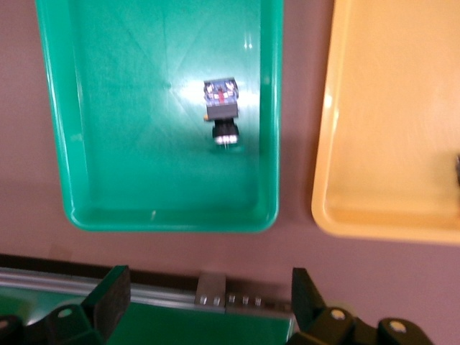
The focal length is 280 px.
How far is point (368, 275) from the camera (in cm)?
35.9
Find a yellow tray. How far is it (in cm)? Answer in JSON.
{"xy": [385, 177], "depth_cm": 33.1}
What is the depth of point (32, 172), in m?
0.345
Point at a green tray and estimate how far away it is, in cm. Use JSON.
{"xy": [144, 168], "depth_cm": 33.9}
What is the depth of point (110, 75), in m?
0.318
